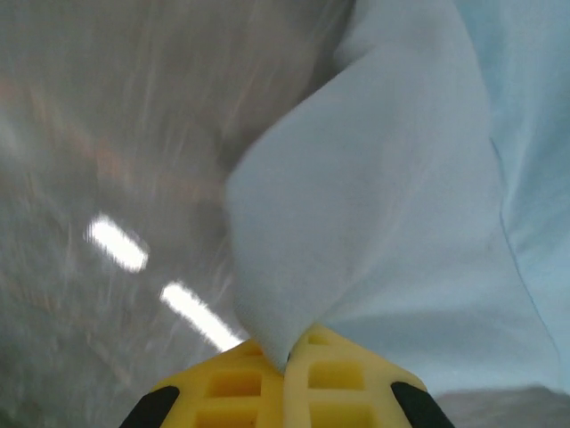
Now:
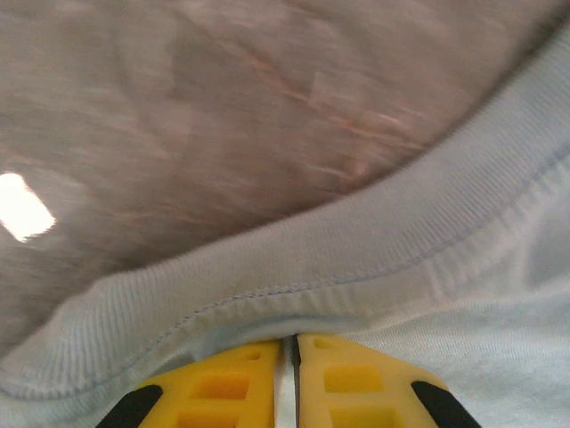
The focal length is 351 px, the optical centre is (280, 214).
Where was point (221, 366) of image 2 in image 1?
moved
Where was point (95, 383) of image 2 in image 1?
out of view
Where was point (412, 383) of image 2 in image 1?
on the gripper
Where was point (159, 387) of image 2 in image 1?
on the gripper
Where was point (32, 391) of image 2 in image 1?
out of view
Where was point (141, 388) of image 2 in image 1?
on the gripper
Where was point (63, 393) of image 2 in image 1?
out of view
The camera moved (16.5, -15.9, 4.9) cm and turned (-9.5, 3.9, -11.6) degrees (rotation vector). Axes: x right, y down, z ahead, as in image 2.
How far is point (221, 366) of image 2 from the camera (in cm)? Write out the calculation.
In image 1: it moved, so can't triangulate
Depth ≈ 6.7 cm
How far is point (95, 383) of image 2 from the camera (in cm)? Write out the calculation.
In image 1: out of view, so can't triangulate
Depth ≈ 7.2 cm
